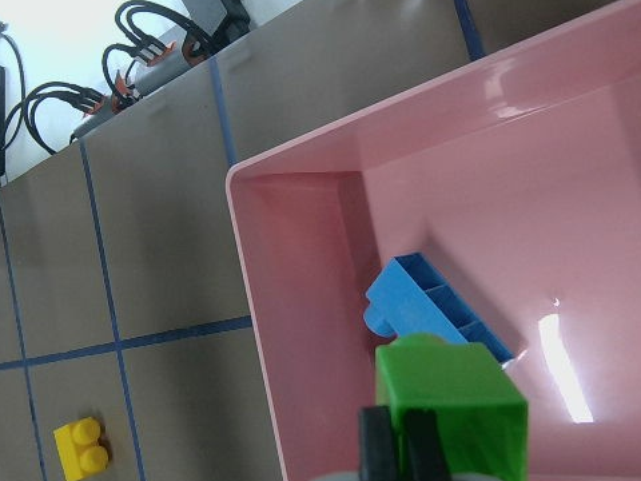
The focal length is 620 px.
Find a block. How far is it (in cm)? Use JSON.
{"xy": [84, 457], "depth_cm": 69.6}
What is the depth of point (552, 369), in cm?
37.9
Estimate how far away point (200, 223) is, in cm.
58.4
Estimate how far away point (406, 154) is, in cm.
43.0
